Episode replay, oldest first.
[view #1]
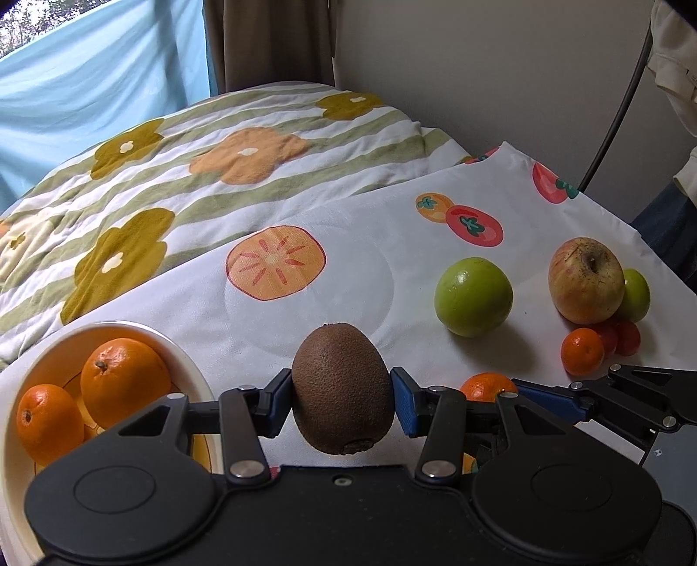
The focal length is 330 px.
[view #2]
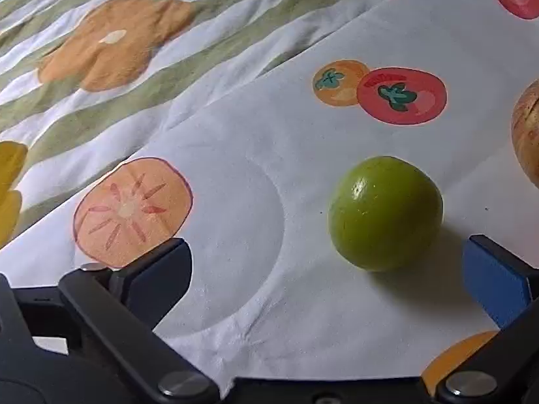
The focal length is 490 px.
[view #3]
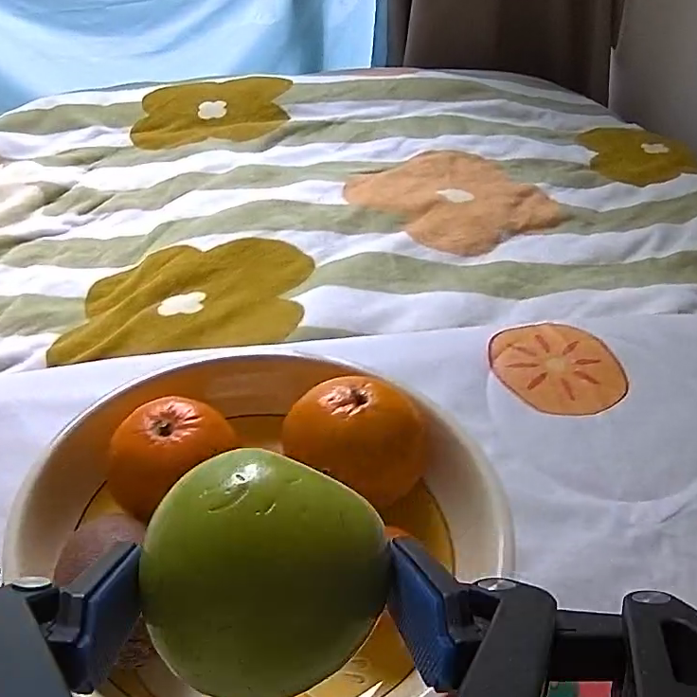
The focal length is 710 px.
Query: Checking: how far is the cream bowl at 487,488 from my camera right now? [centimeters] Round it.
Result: 28 cm
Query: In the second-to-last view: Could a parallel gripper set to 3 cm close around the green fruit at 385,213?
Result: nope
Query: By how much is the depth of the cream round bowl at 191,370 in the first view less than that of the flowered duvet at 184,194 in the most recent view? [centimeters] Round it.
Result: 76 cm
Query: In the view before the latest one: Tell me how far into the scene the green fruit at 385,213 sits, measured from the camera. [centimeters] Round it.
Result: 22 cm
